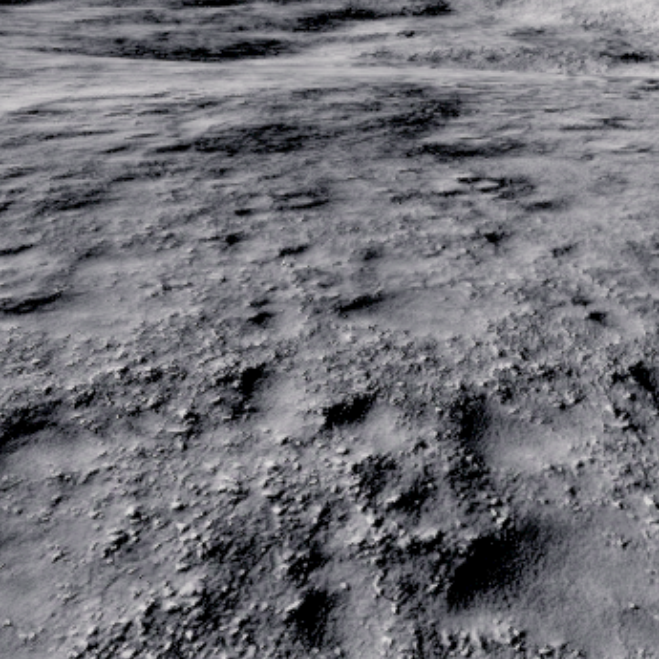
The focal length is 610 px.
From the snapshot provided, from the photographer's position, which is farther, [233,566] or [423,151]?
[423,151]

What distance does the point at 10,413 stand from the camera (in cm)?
520

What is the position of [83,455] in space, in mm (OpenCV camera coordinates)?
(-2082, 1056, 4820)

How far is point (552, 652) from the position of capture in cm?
380

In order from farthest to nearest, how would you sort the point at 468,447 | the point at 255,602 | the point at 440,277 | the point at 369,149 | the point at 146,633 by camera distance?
the point at 369,149
the point at 440,277
the point at 468,447
the point at 255,602
the point at 146,633

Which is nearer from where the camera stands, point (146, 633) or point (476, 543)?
point (146, 633)

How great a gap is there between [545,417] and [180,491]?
354 centimetres

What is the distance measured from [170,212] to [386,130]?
9131 millimetres

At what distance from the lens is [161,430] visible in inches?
206

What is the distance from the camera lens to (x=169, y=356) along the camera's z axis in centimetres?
637

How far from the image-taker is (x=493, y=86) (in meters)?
29.7

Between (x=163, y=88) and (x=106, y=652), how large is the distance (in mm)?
22712

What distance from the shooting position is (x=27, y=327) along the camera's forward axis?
21.7 feet

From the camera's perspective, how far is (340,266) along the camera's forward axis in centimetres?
898

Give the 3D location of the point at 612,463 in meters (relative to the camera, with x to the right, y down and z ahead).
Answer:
(2.39, 1.19, 5.58)

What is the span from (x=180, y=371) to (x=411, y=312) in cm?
308

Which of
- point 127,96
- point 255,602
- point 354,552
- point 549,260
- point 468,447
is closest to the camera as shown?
point 255,602

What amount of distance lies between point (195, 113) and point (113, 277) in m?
12.3

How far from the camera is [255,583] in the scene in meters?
3.91

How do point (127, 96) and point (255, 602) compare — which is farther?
point (127, 96)

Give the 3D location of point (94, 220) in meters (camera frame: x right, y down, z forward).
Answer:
(-3.90, -1.77, 9.97)

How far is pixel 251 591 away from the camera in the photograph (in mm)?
3853

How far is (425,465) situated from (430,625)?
5.25ft
